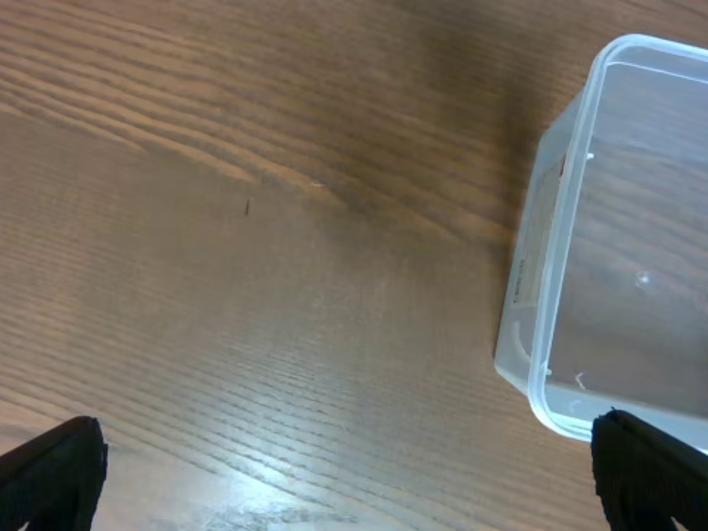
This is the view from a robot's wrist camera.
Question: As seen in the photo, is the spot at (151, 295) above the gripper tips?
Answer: Yes.

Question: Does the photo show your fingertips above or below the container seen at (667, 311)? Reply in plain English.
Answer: The fingertips appear below the container seen at (667, 311) in the photo.

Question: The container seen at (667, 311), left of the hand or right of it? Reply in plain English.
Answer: From the hand's current position, the container is to the right.

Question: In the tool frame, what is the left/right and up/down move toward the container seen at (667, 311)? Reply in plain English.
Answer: To center the container seen at (667, 311) on the tool axis, the gripper moves 19.6 cm to the right and 8.9 cm down.

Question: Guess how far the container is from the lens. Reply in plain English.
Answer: The container lies at roughly 30.7 cm from the camera.

